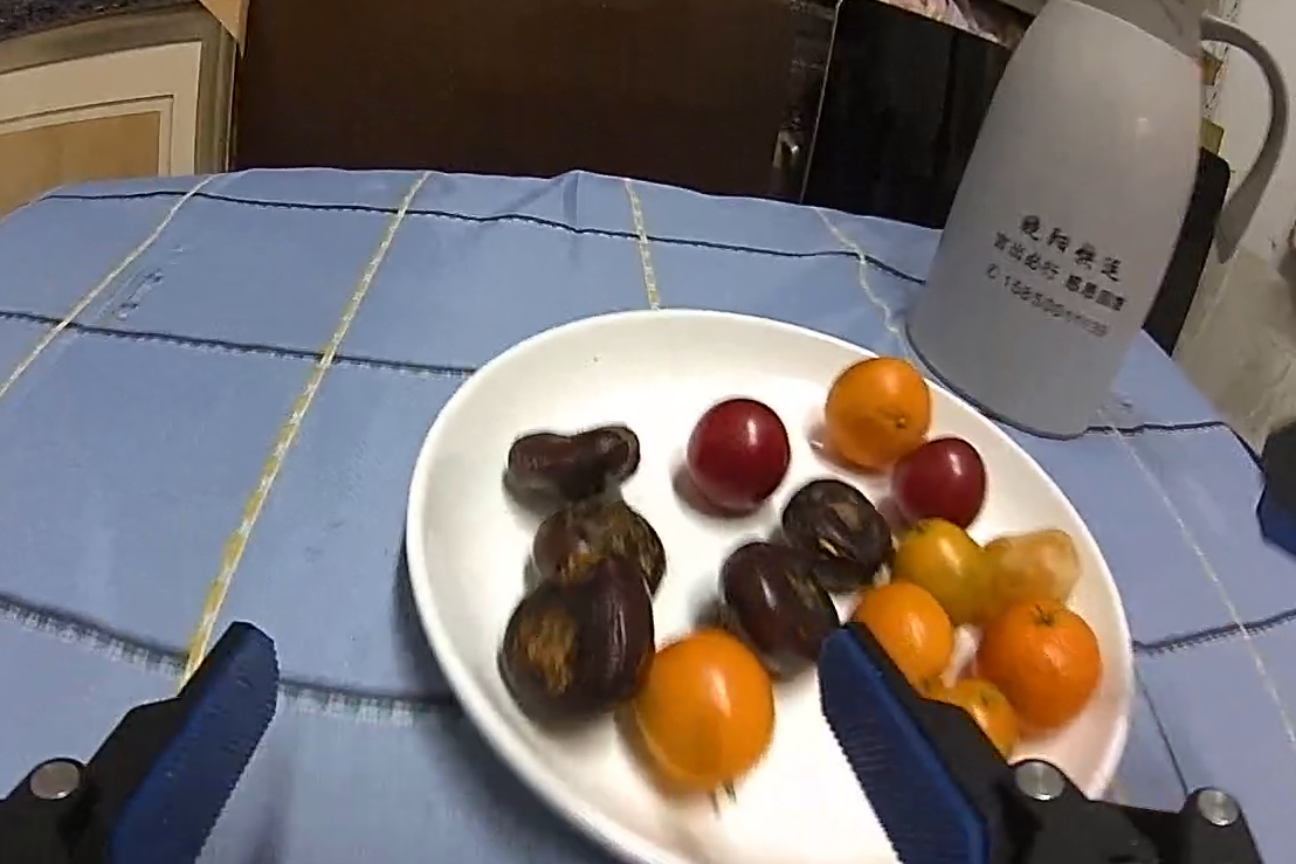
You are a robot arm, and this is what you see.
Not the length, the width: how wide is the dark fruit @ column 579, row 641? Answer: 0.040 m.
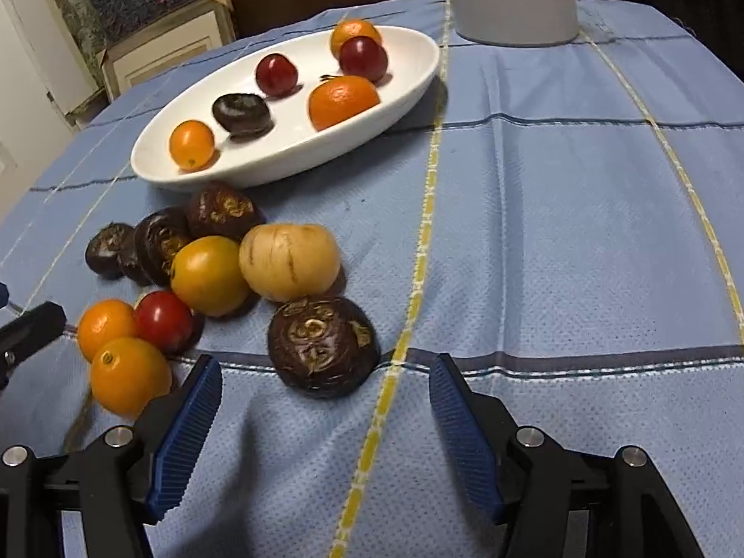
Not the length, the width: how wide is the dark round fruit @ column 322, row 342? Answer: 0.039 m.
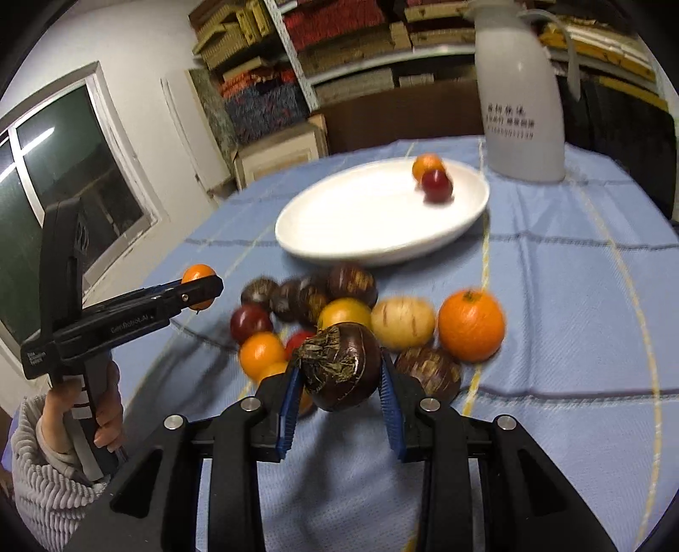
Not the length, the width: how wide is the pale potato? Answer: 0.040 m.
